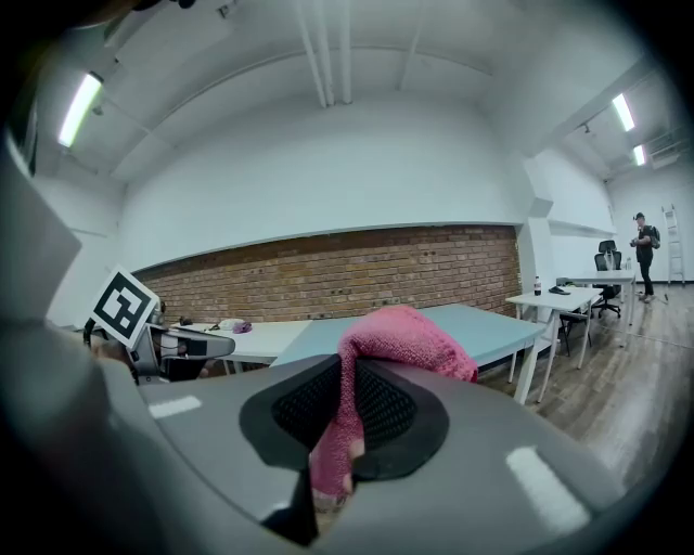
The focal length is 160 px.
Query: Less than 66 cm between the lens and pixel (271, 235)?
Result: No
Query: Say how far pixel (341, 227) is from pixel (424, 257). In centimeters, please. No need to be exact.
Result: They're about 70 cm apart.
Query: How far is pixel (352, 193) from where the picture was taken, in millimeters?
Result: 1134 mm from the camera.
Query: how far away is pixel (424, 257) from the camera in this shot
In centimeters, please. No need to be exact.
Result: It's roughly 124 cm from the lens.
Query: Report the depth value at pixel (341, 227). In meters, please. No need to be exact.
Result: The depth is 1.13 m.
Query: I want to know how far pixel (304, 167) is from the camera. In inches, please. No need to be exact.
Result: About 45 in from the camera.
